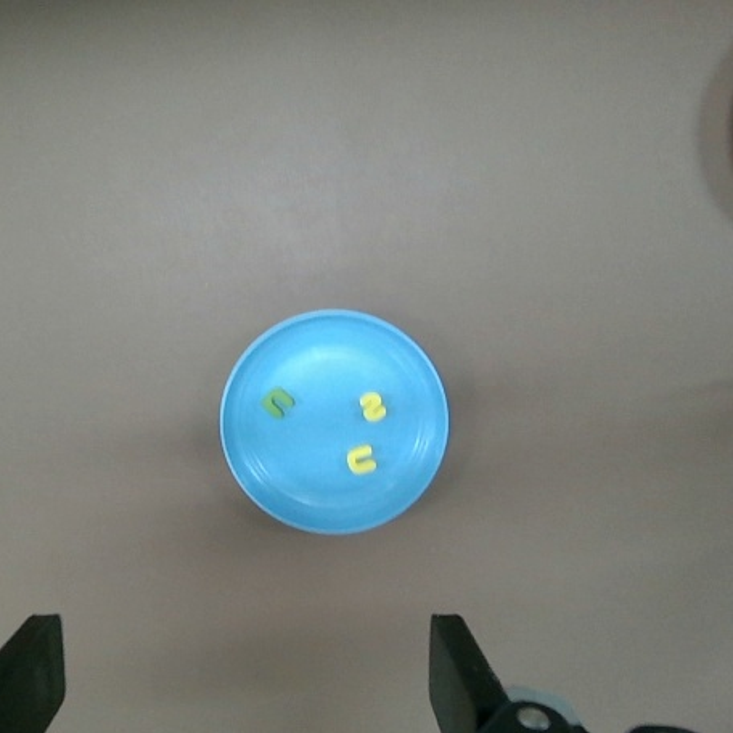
- How far would my fingertips travel in a straight line to get to the blue plate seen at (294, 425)? Reply in plain English.
- Roughly 0.396 meters.
